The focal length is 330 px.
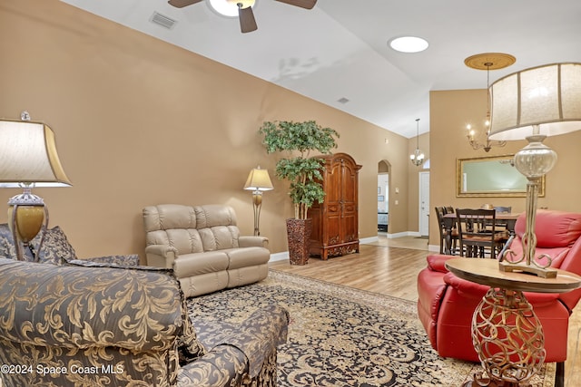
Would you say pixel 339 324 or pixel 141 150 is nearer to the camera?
pixel 339 324

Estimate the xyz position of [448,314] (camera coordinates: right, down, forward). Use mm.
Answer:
(999, 761, 2070)

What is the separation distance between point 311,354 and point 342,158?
4675mm

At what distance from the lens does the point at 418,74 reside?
6109 millimetres

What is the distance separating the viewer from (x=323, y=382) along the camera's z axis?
77.2 inches

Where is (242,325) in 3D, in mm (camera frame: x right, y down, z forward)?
(-183, 509, 1260)

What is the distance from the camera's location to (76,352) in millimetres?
743

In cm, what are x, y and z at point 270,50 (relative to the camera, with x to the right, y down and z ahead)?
(-30, -213, 487)

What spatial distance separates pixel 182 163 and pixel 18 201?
287 centimetres

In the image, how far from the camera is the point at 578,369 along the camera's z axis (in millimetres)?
2104

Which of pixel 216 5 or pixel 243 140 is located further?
pixel 243 140

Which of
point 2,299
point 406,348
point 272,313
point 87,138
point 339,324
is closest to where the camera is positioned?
point 2,299

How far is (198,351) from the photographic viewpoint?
1.05 m

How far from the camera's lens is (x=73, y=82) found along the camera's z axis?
11.8 ft

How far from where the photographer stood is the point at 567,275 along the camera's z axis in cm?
158

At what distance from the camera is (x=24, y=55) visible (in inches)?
129

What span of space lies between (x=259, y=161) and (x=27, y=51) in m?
3.25

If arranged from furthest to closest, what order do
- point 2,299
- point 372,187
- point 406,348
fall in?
point 372,187 > point 406,348 > point 2,299

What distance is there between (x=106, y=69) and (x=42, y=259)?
8.12 feet

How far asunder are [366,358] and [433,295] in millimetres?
628

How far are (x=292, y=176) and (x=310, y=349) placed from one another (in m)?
3.43

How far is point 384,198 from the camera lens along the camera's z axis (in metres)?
11.2

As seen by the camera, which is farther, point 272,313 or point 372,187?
point 372,187
